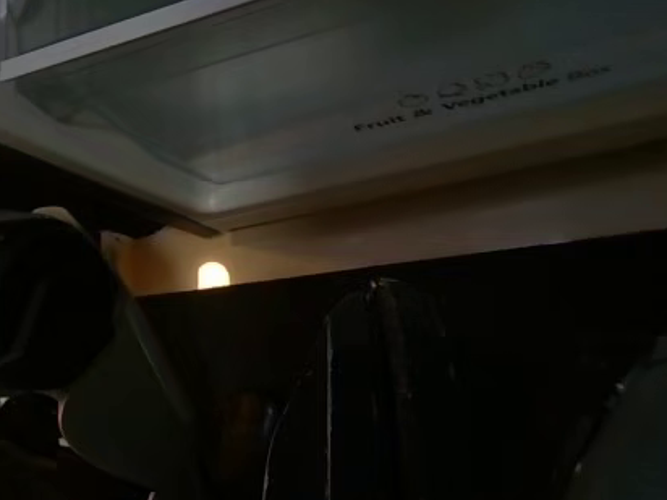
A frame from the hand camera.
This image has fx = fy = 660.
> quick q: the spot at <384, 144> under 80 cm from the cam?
yes
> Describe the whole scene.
The view is very dark, with a clear plastic fruit and vegetable box across the top. A small, bright, rounded patch of light glows below it on the left. The lower part is mostly black, with the faint outlines of dark shapes.
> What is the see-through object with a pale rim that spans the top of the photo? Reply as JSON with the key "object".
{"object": "fruit and vegetable box"}
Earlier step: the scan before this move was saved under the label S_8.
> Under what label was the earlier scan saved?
The earlier scan was saved under the label S_8.
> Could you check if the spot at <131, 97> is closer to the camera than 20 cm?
no
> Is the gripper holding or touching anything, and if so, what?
Nothing that can be clearly seen
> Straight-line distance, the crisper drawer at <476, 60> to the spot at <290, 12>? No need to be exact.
approximately 13 cm
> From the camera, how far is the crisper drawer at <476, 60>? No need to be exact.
approximately 38 cm
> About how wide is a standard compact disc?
About 12 centimetres
